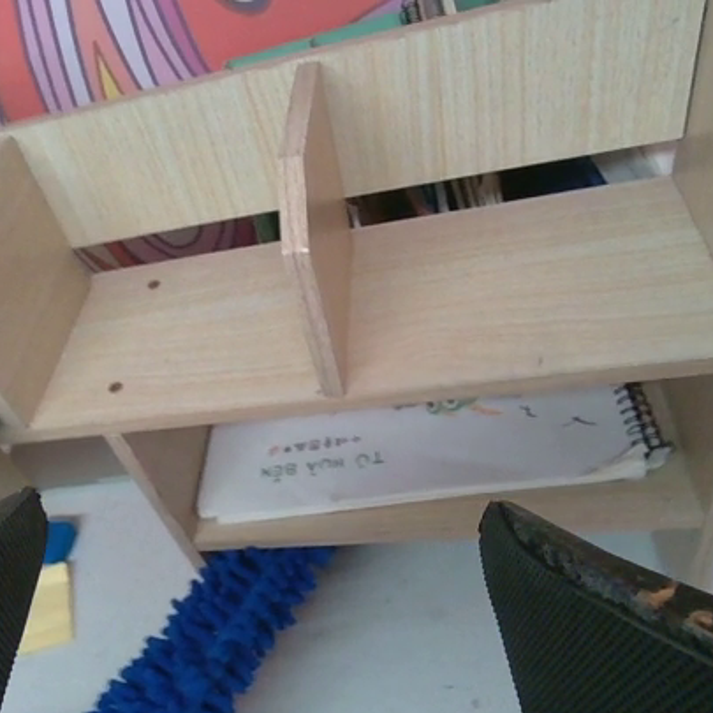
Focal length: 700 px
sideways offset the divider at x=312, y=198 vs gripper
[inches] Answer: right: 0.7
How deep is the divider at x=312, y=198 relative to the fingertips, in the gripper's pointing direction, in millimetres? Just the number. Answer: 193
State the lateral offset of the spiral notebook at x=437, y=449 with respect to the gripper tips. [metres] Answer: right: 0.107
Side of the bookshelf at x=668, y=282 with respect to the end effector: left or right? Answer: right
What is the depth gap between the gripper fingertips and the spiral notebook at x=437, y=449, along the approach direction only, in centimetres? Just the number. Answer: 19.5
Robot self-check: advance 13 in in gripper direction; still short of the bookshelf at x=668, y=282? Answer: No.
